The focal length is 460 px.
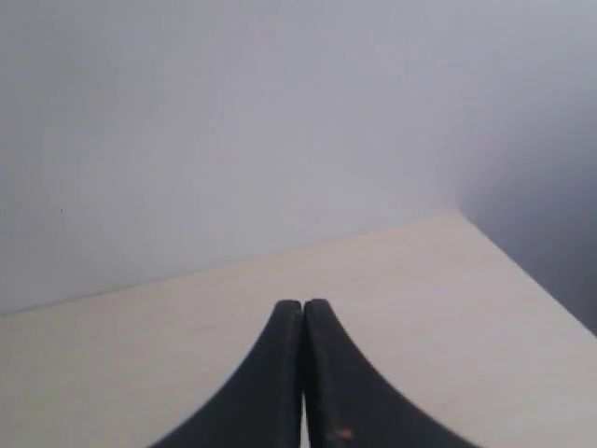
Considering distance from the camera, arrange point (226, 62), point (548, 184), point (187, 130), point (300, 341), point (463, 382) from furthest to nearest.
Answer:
1. point (548, 184)
2. point (187, 130)
3. point (226, 62)
4. point (463, 382)
5. point (300, 341)

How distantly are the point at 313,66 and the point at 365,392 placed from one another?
0.567 metres

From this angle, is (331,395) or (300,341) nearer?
(331,395)

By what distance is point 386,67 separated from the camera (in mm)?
624

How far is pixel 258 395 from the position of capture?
7.5 centimetres

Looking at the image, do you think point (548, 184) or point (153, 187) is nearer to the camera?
point (153, 187)

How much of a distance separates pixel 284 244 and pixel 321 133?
20.6 centimetres

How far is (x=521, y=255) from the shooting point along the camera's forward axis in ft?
2.994

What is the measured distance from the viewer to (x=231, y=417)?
68mm

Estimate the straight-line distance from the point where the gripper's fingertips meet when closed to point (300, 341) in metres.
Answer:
0.025

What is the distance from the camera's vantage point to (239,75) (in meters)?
0.587

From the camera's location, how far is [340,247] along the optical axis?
0.767m

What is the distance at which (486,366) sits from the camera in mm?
538

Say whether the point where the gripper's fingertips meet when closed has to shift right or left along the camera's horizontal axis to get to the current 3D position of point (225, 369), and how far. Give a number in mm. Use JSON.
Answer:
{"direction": "left", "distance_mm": 91}

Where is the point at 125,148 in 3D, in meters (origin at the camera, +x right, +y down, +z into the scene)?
(-0.227, -0.075, 0.612)

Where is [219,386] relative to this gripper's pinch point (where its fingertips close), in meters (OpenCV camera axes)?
(-0.095, 0.185, 0.438)

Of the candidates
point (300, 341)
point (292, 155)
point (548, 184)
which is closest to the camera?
point (300, 341)

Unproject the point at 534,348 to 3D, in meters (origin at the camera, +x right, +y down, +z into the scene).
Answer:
(0.283, 0.170, 0.552)

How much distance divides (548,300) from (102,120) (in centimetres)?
62.5

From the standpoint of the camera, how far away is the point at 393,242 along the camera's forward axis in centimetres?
76.2

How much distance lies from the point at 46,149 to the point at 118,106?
0.358ft

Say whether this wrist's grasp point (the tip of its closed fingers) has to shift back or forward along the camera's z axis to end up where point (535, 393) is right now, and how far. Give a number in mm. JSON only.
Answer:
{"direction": "forward", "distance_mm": 382}

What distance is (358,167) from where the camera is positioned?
2.319ft

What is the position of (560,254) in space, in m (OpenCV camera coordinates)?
(0.532, 0.098, 0.937)

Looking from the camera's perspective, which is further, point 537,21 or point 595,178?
point 595,178

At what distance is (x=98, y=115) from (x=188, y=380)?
1.146 feet

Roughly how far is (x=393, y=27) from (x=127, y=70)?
337 mm
